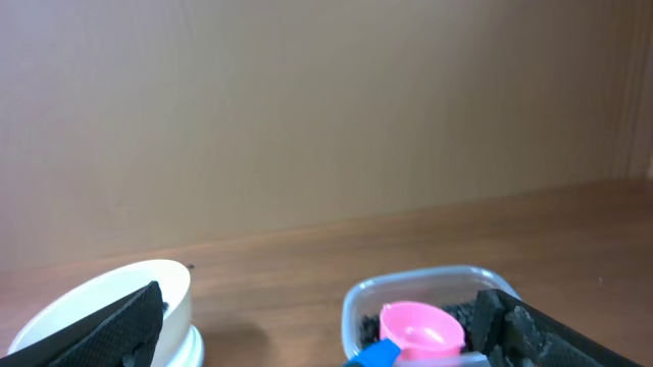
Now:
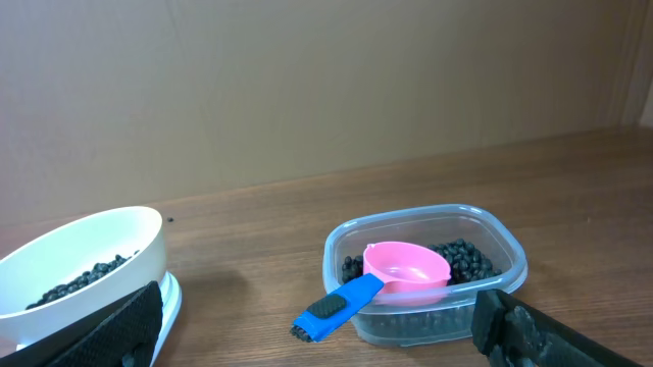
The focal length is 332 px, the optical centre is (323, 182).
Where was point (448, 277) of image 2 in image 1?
[462, 344]
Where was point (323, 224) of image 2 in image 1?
[338, 276]
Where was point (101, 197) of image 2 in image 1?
[124, 241]
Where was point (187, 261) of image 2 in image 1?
[208, 311]
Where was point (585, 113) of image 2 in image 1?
[590, 166]
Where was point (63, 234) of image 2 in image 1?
[96, 287]
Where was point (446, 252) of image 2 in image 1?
[459, 313]
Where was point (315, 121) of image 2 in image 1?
[330, 173]
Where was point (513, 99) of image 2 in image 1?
[520, 153]
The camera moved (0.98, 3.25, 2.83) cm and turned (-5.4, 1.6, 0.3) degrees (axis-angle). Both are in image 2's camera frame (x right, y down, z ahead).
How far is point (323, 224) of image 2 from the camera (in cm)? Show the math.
Match in image 1: (338, 276)
Lens distortion: small
Without the rotation = (338, 276) rotated by (5.4, -1.6, -0.3) degrees = (329, 243)
Shift in y = 243 - 224 = 19 px
Pixels from centre = 243 - 182 = 61 px
Depth = (focal length * move down - pixels from centre * move ahead) / shift = (332 * 3.25 - 61 * 2.83) / 19 = (1079 - 172.63) / 19 = 906.37 / 19 = 47.7 cm
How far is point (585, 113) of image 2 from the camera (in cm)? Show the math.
Match in image 1: (590, 166)
Lens distortion: small
Without the rotation = (590, 166) rotated by (5.4, -1.6, -0.3) degrees = (577, 134)
Shift in y = 134 - 113 = 21 px
Pixels from centre = 134 - 182 = -48 px
Depth = (focal length * move down - pixels from centre * move ahead) / shift = (332 * 3.25 - (-48) * 2.83) / 21 = (1079 - (-135.84)) / 21 = 1214.84 / 21 = 57.8 cm
